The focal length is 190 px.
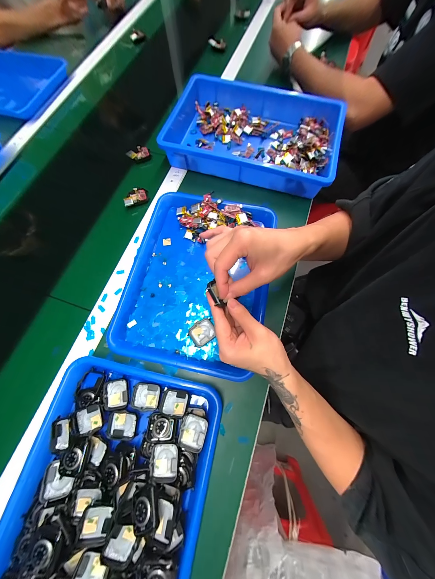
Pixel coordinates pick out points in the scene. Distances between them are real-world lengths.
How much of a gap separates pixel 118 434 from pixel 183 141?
629 millimetres

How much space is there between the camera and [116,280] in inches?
14.78

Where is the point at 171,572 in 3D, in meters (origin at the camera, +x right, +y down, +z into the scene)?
(-0.053, 0.326, 0.222)

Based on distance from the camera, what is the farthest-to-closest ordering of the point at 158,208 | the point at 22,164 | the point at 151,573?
the point at 22,164
the point at 158,208
the point at 151,573

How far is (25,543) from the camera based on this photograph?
247 mm

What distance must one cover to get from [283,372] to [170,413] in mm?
182

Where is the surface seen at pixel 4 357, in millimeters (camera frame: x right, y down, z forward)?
(-826, 263, 748)

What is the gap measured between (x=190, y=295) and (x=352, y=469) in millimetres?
329

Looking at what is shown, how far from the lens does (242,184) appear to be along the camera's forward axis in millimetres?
443

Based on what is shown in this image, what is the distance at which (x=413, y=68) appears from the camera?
0.414 meters

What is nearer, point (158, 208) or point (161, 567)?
point (161, 567)

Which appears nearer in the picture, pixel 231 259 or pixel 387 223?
pixel 231 259

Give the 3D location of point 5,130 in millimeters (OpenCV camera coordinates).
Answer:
(-635, -479, 579)

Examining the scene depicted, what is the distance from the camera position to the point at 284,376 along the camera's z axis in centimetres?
23.9

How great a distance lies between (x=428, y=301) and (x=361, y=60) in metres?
2.183

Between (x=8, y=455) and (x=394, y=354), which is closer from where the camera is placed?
(x=394, y=354)

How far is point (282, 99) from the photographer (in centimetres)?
46.2

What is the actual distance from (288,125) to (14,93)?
3.083 ft

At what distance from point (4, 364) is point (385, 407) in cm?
114.8

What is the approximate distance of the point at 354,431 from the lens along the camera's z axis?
275 mm

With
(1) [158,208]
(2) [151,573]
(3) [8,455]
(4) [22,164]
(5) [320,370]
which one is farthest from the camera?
(3) [8,455]

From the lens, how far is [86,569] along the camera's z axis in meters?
0.229

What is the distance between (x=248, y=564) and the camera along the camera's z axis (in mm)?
435
